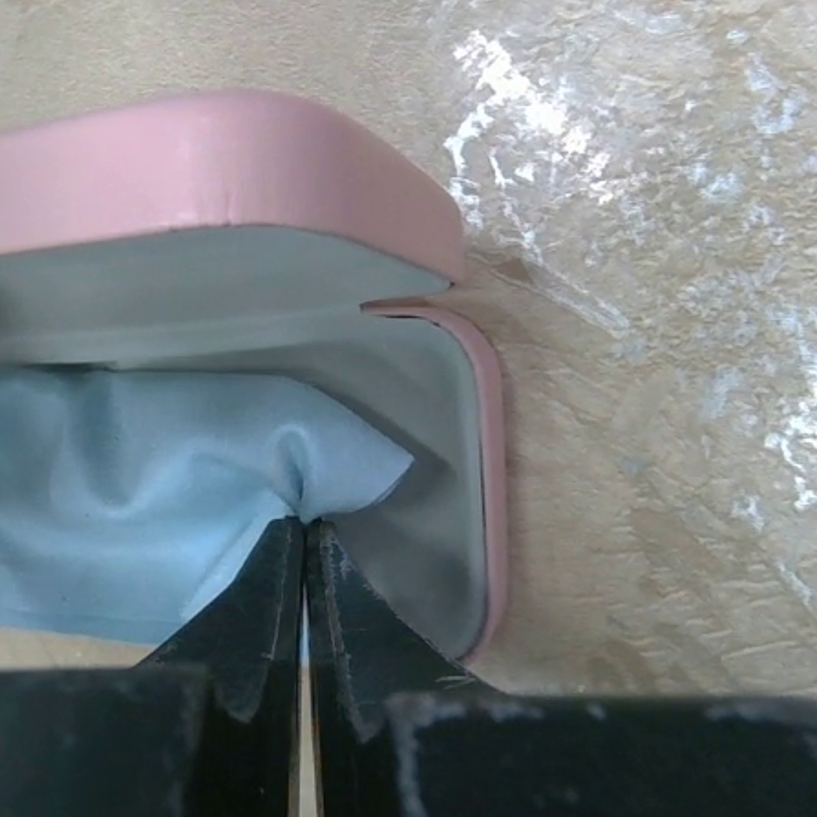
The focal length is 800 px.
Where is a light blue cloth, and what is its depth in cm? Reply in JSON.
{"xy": [134, 470], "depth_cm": 17.3}
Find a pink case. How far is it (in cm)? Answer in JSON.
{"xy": [170, 233], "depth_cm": 8.1}
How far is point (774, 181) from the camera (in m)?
0.127
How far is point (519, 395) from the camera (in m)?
0.150
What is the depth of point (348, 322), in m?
0.149
